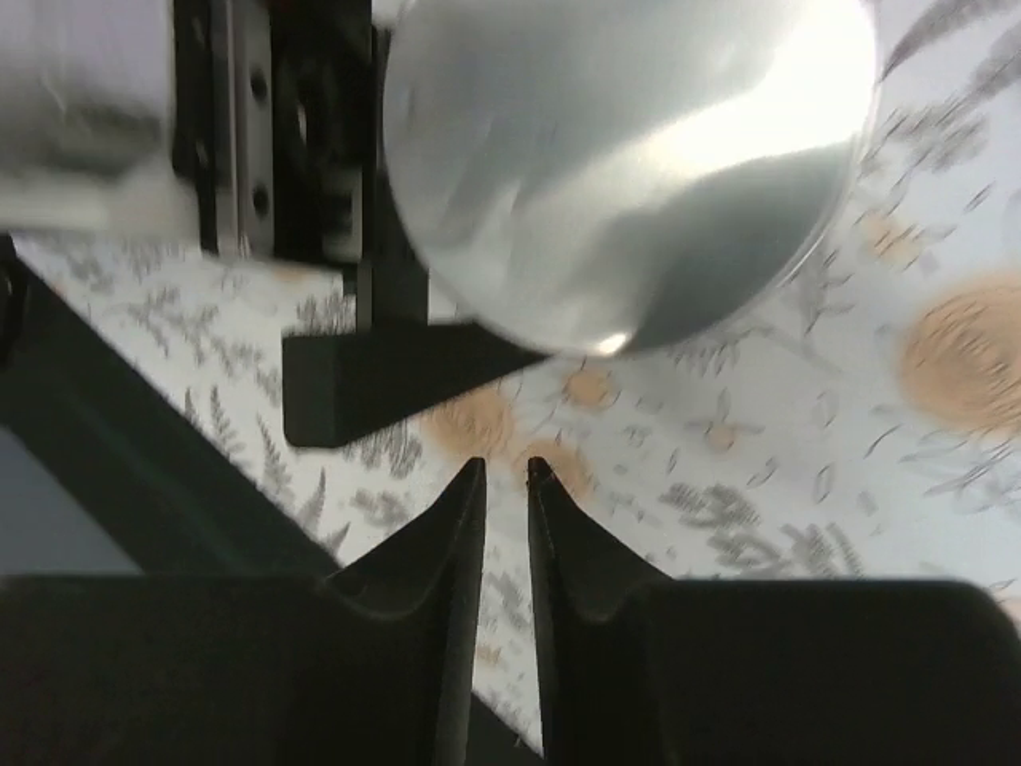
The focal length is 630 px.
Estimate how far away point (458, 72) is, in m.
0.114
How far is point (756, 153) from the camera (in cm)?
9.5
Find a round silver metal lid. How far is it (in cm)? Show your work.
Position in the image: (611, 168)
Endpoints: (391, 177), (851, 177)
Size in pixels = 851 - 391 = 460 px
True size: about 8.1 cm
Depth = focal length * true size / size in pixels = 630 * 8.1 / 460 = 11.1 cm
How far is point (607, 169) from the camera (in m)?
0.105
